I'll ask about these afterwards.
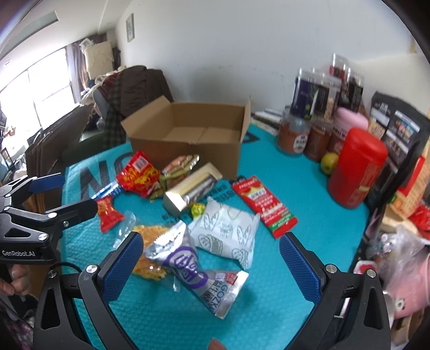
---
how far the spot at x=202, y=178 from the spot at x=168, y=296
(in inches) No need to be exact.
Around 7 inches, point to point.

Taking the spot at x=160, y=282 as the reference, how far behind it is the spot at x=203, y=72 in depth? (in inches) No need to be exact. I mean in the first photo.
Close to 23 inches.

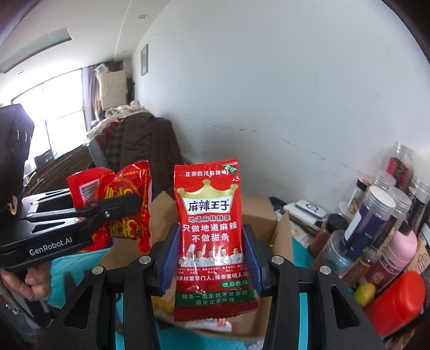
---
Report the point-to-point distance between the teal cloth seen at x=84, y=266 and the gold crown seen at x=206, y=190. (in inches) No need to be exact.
Best guess: 14 inches.

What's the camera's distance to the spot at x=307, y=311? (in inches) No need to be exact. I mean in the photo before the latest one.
Its depth is about 6 inches.

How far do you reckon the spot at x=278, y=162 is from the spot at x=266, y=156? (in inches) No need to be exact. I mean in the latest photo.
Roughly 2 inches.

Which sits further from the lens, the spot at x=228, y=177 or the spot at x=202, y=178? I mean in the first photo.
That's the spot at x=228, y=177.

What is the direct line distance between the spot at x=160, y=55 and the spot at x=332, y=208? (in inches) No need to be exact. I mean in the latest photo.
About 61 inches, straight-line.

